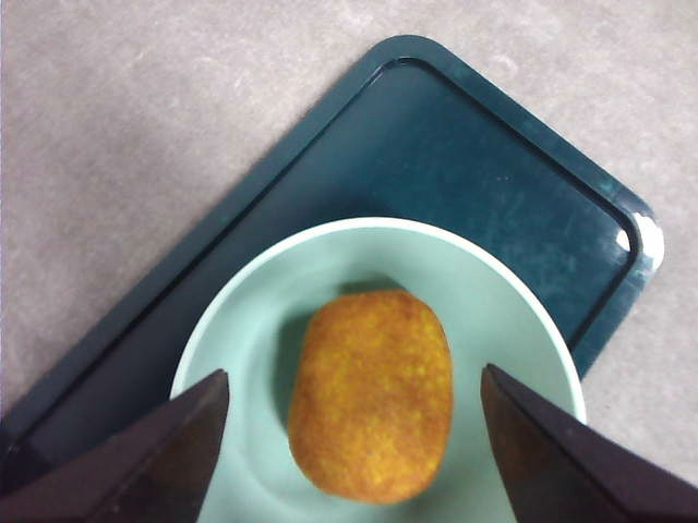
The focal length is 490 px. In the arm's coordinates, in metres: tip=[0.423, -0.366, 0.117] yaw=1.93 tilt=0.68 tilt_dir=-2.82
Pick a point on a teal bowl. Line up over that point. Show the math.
Teal bowl: pixel (219, 328)
Spot straight below the gripper: (357, 390)
Gap right in the picture ≈ -0.042 m
Gap up in the picture ≈ 0.018 m
Picture right, in the arm's axes = (cos(yaw), sin(yaw)) = (cos(1.93), sin(1.93)) = (-0.352, 0.936)
Picture up, in the arm's axes = (-sin(yaw), cos(yaw)) = (-0.936, -0.352)
Move = gap right · picture right + gap up · picture up = -0.042 · (-0.352, 0.936) + 0.018 · (-0.936, -0.352) = (-0.002, -0.046) m
Goal = tip + move = (0.423, -0.366) + (-0.002, -0.046) = (0.421, -0.412) m
Length of the move = √((-0.002)² + (-0.046)²) = 0.046 m
Lined up before the move (within 0.02 m)? 0.046 ≥ 0.02, so no
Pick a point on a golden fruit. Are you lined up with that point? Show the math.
Golden fruit: pixel (371, 396)
Spot straight below the gripper: (357, 390)
Gap right in the picture ≈ 0.005 m
Gap up in the picture ≈ -0.002 m
Picture right, in the arm's axes = (cos(yaw), sin(yaw)) = (cos(1.93), sin(1.93)) = (-0.352, 0.936)
Picture up, in the arm's axes = (-sin(yaw), cos(yaw)) = (-0.936, -0.352)
Move = gap right · picture right + gap up · picture up = 0.005 · (-0.352, 0.936) + (-0.002) · (-0.936, -0.352) = (0.000, 0.005) m
Goal = tip + move = (0.423, -0.366) + (0.000, 0.005) = (0.423, -0.361) m
Length of the move = √(0.000² + 0.005²) = 0.005 m
Lined up (within 0.02 m)? 0.005 < 0.02, so yes
